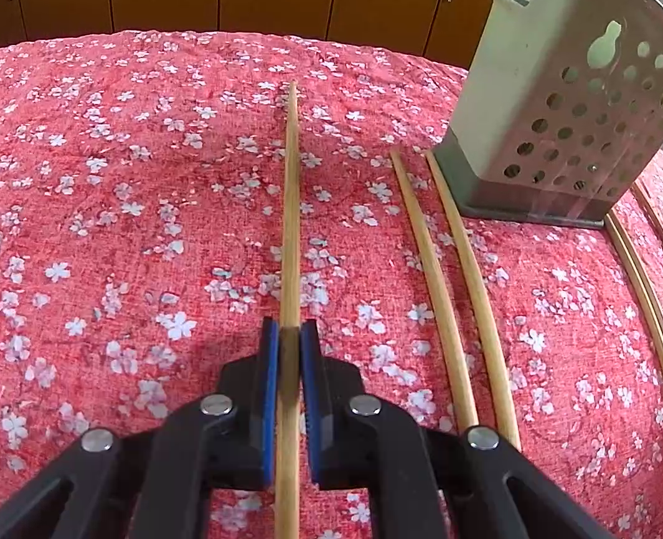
Question: Checking: how far is point (71, 179) from point (208, 165)? Measure in cm. A rough figure will do. Reply in plain English.
Answer: Around 7 centimetres, point to point.

Question: Is distance camera to point (245, 112) smaller than 10 centimetres? Reply YES or NO.
Answer: NO

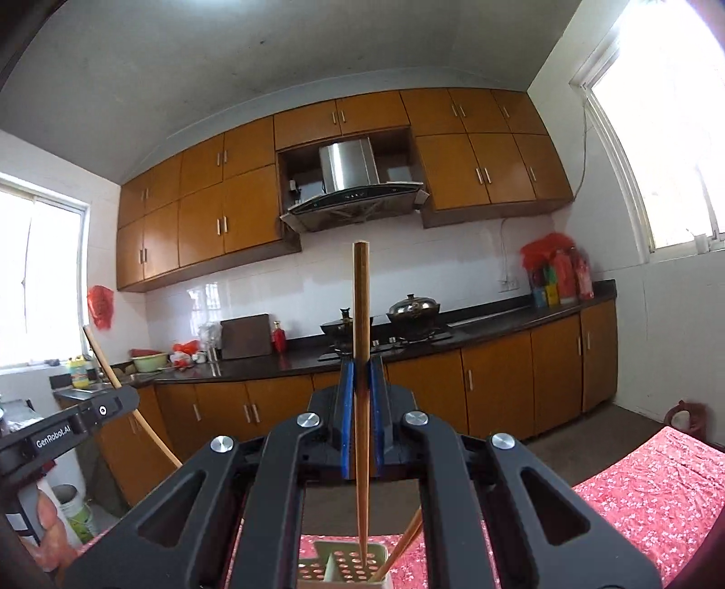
Question: Checking: how far is point (419, 128) from point (199, 108)? Measure in cm. A rough figure will do. Reply in plain English.
Answer: Around 178 centimetres, point to point.

Question: Is distance camera to point (458, 455) smaller than 9 centimetres? Reply YES or NO.
Answer: YES

